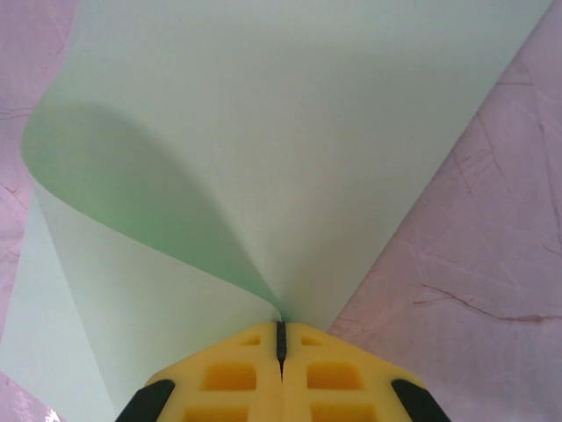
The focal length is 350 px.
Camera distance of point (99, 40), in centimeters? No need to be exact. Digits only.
9
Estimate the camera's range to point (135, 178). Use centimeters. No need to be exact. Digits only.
10
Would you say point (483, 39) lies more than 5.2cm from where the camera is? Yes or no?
Yes.
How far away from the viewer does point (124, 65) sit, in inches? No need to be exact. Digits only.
4
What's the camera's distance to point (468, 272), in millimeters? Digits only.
77
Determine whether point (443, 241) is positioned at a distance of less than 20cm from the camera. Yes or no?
Yes.
